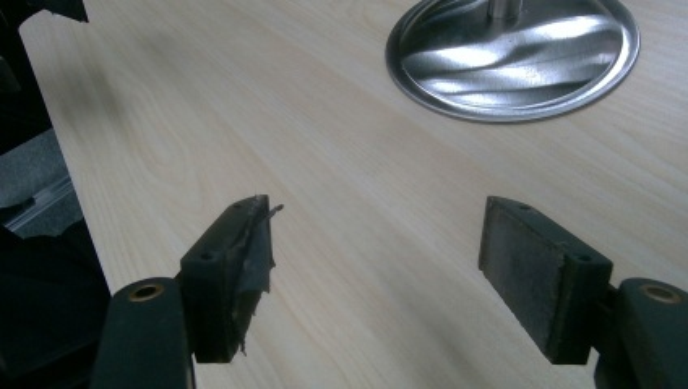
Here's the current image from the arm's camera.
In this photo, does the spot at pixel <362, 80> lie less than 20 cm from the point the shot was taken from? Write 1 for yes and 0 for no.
0
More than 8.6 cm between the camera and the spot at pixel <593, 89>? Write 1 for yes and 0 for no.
1
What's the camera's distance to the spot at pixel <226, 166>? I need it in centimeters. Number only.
22.3
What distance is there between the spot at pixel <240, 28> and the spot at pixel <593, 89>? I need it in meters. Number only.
0.269
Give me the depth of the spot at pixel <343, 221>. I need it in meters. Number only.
0.182
